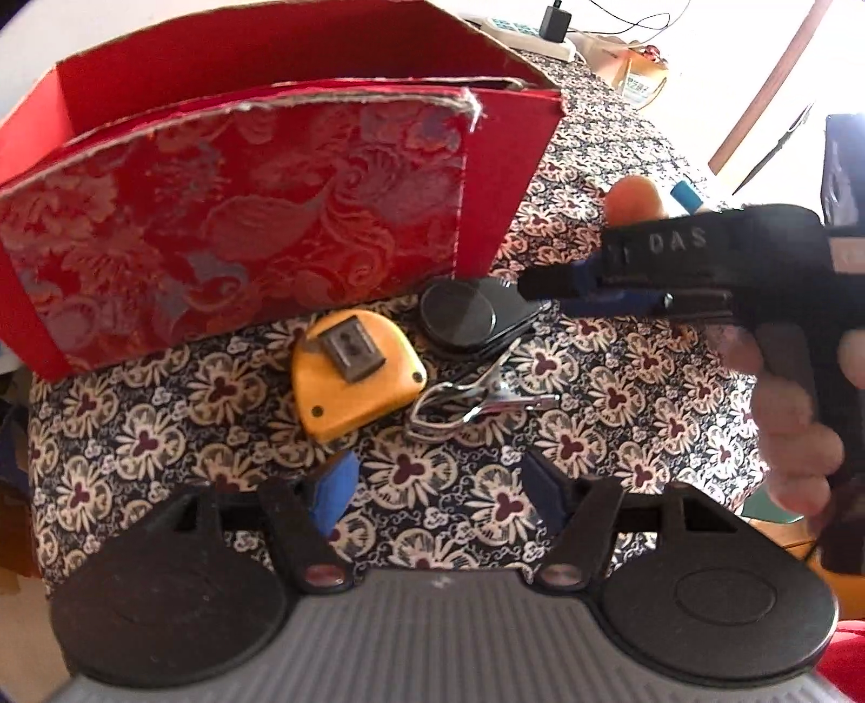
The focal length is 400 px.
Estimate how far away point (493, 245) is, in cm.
20.9
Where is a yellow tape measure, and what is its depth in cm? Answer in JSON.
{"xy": [354, 372], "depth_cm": 17.0}
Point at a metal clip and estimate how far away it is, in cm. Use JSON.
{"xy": [470, 400], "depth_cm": 19.1}
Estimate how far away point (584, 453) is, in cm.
19.8
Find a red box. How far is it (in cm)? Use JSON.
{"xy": [243, 216], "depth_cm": 12.9}
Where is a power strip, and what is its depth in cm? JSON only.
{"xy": [530, 32], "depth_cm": 51.9}
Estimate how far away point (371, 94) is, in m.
0.11
